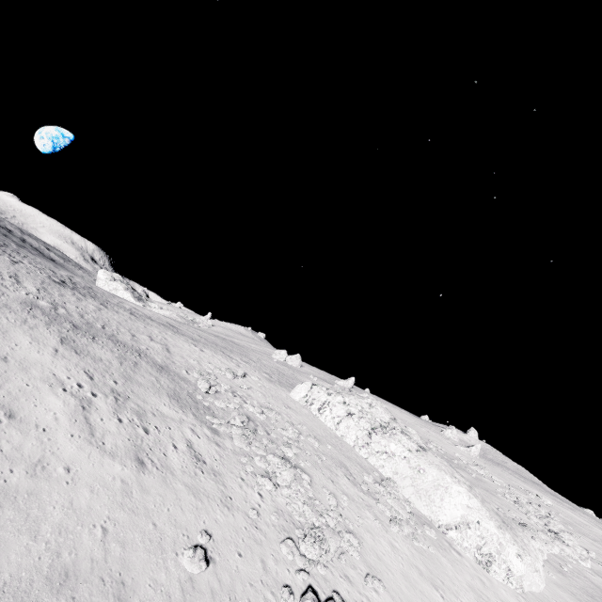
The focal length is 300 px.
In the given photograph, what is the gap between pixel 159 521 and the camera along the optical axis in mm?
12281

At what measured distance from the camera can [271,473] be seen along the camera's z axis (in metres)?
19.0

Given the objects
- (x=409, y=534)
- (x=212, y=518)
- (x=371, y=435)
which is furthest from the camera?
(x=371, y=435)

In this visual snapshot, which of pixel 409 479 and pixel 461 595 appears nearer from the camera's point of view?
pixel 461 595

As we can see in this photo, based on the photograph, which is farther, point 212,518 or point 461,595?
point 461,595

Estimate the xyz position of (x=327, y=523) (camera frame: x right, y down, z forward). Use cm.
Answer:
(154, 1276, 1727)

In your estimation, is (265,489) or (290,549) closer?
(290,549)

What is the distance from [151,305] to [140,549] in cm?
6687

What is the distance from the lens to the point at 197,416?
2078cm

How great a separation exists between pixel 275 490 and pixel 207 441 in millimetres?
5031

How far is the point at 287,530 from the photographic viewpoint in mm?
15695

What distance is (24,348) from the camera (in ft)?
56.6

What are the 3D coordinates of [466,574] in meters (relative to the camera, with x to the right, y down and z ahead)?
(10.73, 17.76, 19.56)

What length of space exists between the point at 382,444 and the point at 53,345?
2746 cm

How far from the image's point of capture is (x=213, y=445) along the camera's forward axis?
18750mm

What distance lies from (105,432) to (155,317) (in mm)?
32193

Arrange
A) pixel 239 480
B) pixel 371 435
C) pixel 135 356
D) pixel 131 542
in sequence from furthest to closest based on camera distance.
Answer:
pixel 371 435 → pixel 135 356 → pixel 239 480 → pixel 131 542

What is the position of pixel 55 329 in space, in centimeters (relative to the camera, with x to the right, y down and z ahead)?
(-1740, 203, 2130)

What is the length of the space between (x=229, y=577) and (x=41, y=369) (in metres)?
14.2

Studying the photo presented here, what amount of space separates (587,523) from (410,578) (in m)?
43.6

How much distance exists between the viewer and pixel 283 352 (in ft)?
218

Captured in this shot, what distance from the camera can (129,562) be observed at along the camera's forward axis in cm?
1033

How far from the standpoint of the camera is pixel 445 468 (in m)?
27.0
